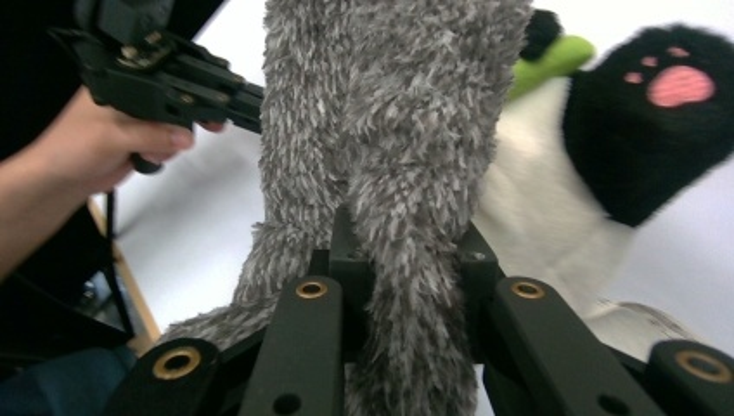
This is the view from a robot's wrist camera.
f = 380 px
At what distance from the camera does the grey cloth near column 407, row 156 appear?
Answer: Roughly 82mm.
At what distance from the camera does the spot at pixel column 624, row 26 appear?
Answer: Roughly 236mm.
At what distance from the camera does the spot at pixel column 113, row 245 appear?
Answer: Roughly 412mm.
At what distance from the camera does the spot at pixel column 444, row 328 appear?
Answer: Roughly 75mm.
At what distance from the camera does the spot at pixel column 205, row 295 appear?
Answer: Roughly 315mm.
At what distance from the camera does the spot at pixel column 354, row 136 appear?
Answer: Roughly 89mm.
